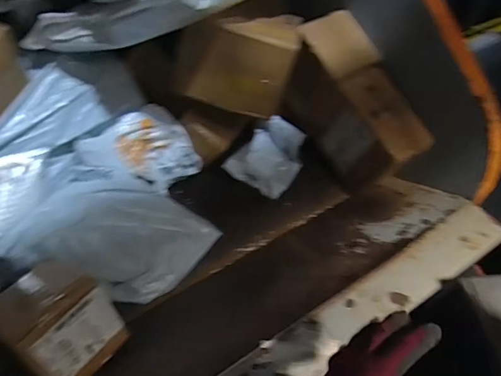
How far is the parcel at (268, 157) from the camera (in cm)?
81.0
